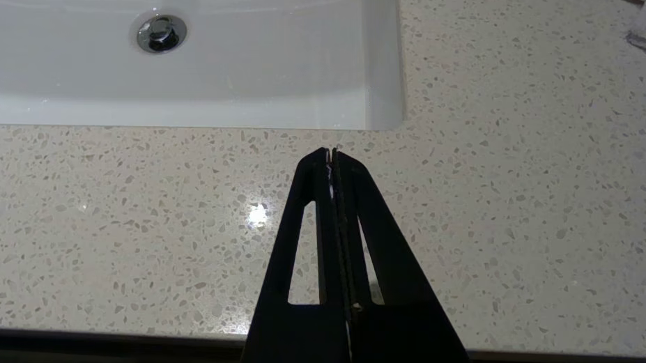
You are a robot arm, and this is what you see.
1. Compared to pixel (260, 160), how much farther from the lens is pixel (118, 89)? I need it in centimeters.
About 20.7cm
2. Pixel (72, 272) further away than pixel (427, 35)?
No
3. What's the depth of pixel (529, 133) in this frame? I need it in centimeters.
About 23.7cm
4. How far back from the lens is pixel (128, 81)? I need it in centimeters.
About 44.8cm
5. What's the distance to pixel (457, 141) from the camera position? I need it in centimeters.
About 23.5cm
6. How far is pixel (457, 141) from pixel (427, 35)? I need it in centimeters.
About 7.7cm
